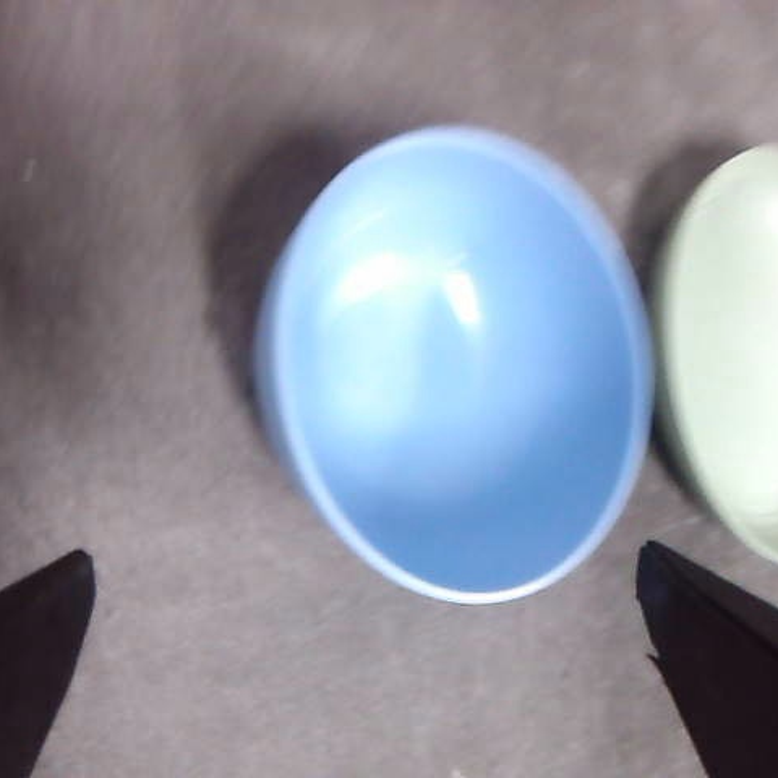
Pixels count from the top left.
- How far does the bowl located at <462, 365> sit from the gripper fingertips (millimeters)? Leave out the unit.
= 154
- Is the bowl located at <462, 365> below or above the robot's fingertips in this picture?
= above
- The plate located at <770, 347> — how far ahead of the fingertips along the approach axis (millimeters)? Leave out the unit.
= 257
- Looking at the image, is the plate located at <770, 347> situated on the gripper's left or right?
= right
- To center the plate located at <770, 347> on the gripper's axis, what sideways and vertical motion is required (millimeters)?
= right 204, down 41
